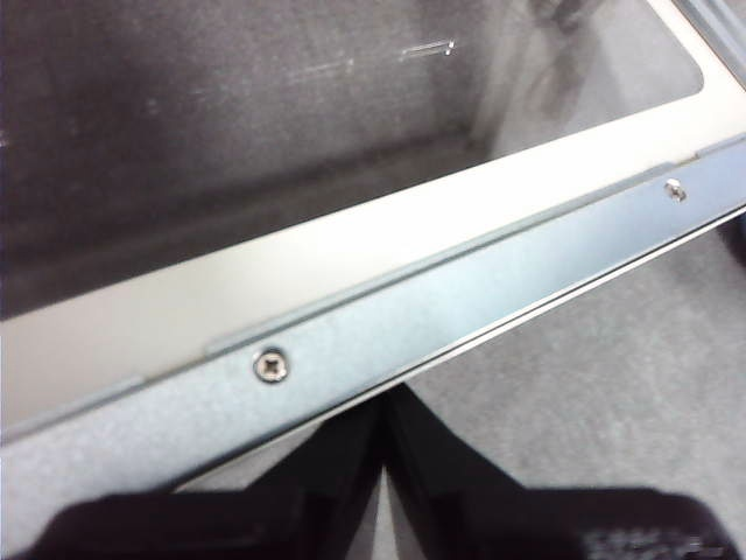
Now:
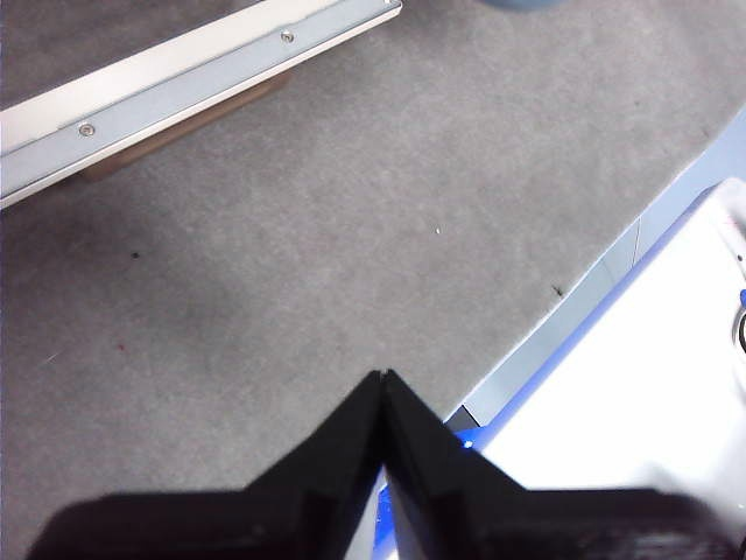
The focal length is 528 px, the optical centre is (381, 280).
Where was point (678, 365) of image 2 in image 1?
out of view
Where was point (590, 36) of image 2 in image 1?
out of view
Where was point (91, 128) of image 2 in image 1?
[290, 378]
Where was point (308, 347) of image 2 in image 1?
out of view
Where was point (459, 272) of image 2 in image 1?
out of view
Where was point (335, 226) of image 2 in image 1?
hidden
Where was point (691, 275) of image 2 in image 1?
out of view
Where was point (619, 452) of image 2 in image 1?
out of view
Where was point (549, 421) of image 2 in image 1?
out of view
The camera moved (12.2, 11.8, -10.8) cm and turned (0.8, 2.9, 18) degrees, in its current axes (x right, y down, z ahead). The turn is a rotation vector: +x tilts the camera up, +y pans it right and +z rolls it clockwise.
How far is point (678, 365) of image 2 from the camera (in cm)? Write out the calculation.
In image 1: out of view, so can't triangulate
Depth by eye ≈ 39.8 cm
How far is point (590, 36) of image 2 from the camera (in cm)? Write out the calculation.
In image 1: out of view, so can't triangulate
Depth by eye ≈ 45.7 cm
